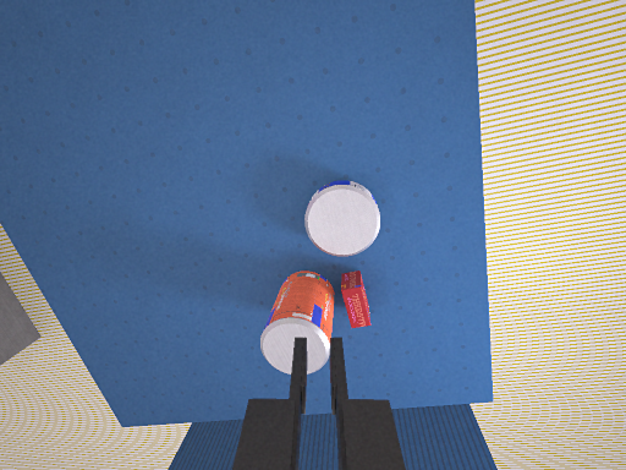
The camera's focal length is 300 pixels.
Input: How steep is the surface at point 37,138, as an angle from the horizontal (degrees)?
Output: 0°
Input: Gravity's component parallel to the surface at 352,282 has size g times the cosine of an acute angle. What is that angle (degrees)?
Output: 1°
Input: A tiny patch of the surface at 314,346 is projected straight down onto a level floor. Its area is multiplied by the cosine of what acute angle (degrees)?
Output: 0°
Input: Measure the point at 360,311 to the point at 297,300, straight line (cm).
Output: 8.4 centimeters
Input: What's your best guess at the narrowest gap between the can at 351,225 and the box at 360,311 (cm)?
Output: 3.6 centimeters
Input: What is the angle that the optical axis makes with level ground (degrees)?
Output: 68°
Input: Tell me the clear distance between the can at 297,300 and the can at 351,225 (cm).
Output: 4.3 centimeters
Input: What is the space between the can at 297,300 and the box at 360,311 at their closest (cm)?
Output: 1.6 centimeters
